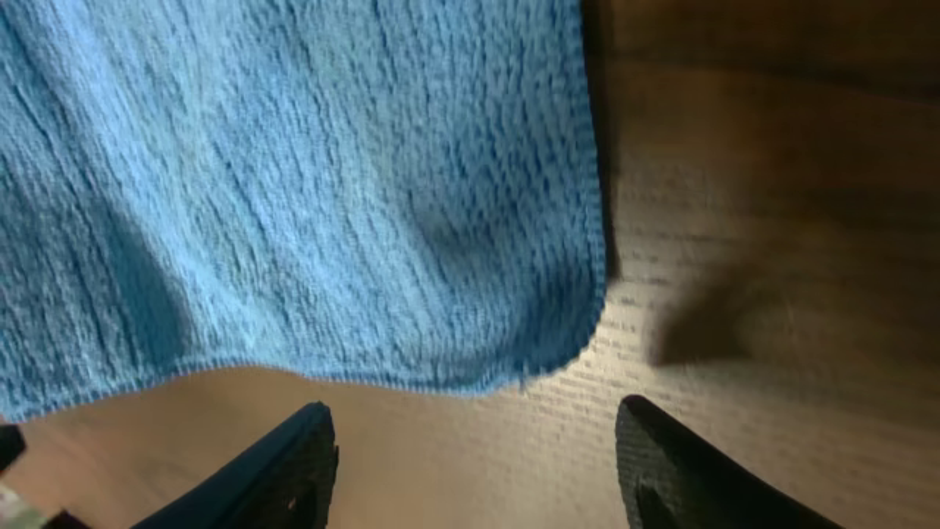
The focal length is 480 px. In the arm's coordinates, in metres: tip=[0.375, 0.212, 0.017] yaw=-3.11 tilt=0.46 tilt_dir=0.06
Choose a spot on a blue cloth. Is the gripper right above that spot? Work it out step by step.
Blue cloth: pixel (301, 196)
Where the gripper would land: (500, 383)
Offset right in the image: about -0.057 m
Offset up in the image: about 0.036 m
Image right, in the arm's axes = (cos(yaw), sin(yaw)) = (cos(-3.11), sin(-3.11)) = (-1.000, -0.032)
Image up, in the arm's axes = (-sin(yaw), cos(yaw)) = (0.032, -1.000)
Move = offset right * image right + offset up * image up = -0.057 * (-1.000, -0.032) + 0.036 * (0.032, -1.000) = (0.058, -0.034) m
New position = tip + move = (0.375, 0.212) + (0.058, -0.034) = (0.433, 0.178) m
Distance to move = sqrt(0.058^2 + (-0.034)^2) = 0.067 m
Lined up (within 0.02 m)? 0.067 >= 0.02, so no
